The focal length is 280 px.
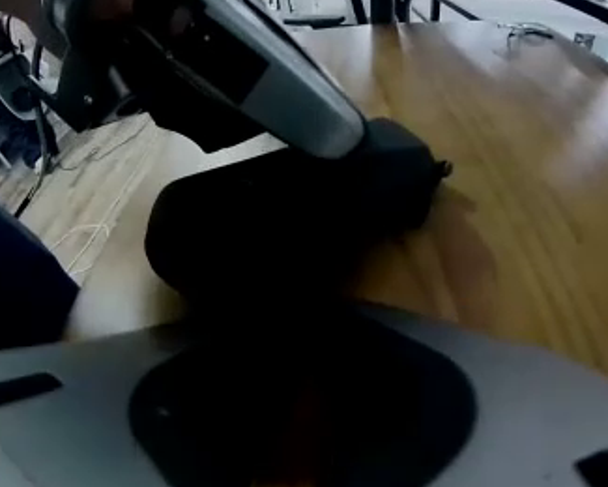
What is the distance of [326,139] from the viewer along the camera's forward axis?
96 mm

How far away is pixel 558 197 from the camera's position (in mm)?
149

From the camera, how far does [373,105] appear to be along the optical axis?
0.237 meters

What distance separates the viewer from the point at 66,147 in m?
1.815

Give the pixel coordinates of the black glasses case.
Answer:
(262,220)

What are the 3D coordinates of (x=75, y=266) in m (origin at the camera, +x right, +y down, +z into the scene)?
(-1.004, 0.165, 1.103)

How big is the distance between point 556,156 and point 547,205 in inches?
2.28

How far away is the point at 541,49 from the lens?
269 mm

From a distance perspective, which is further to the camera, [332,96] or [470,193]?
[470,193]

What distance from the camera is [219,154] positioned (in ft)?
0.755

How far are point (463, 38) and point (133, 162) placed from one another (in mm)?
1762

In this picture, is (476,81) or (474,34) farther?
(474,34)

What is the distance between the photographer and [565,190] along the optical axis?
5.93 inches

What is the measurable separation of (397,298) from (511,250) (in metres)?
0.071

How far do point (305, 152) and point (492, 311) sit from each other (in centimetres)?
11.7

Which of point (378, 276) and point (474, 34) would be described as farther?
point (474, 34)

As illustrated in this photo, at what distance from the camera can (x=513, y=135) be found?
0.186 meters

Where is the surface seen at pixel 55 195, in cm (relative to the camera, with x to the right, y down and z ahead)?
(-156.6, -19.1, 144.9)
